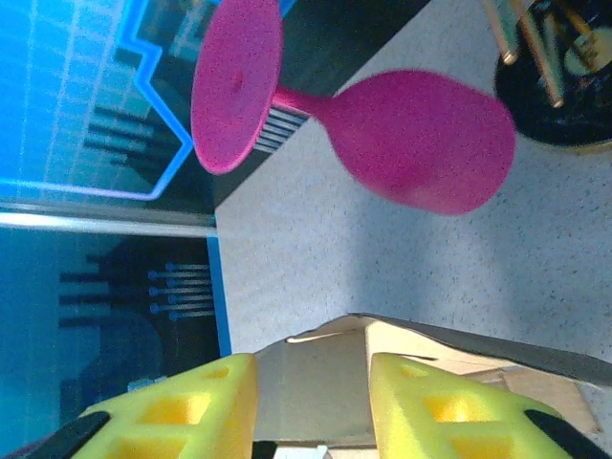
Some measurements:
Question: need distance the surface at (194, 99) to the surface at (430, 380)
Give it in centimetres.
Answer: 15.9

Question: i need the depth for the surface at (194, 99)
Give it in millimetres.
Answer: 177

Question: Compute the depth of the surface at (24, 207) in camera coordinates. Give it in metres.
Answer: 0.685

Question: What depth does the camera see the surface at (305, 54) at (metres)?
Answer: 0.488

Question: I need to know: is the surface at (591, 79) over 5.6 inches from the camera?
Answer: Yep.

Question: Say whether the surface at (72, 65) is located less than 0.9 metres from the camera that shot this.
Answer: Yep.

